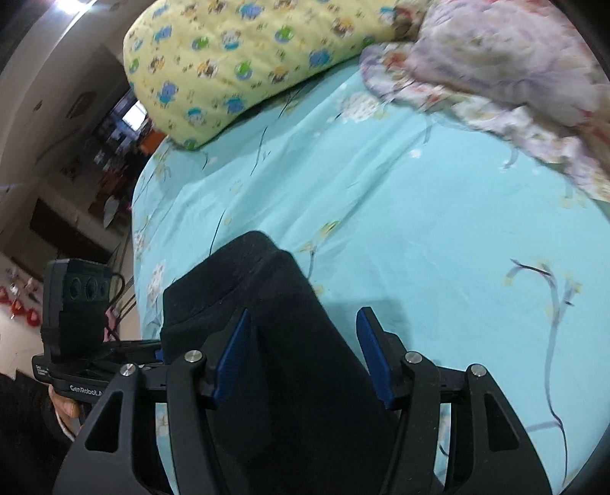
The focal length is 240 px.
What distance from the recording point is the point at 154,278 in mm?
291

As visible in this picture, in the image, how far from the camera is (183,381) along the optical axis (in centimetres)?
6.1

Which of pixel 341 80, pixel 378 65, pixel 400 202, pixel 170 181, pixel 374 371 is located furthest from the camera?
pixel 170 181

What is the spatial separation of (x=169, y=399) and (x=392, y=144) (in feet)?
0.73

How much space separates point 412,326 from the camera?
0.389 ft

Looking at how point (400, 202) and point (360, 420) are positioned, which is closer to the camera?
point (360, 420)

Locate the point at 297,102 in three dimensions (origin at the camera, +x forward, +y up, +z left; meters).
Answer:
(0.285, 0.210, 0.007)

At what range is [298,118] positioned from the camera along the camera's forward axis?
0.874 feet

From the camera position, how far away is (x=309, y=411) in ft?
0.32

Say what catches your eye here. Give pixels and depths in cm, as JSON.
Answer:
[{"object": "pants", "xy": [282, 342], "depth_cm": 11.9}, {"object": "yellow patterned pillow", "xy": [244, 61], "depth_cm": 22.8}]

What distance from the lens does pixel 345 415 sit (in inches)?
3.63

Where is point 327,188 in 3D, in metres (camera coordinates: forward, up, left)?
(0.197, 0.054, -0.021)

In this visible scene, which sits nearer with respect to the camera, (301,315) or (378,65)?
(301,315)

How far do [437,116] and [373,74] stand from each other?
0.11 m

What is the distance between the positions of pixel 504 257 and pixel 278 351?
0.470 feet

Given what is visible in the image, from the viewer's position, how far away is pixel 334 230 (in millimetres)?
175

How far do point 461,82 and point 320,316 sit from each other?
251mm

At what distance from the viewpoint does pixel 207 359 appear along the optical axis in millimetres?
76
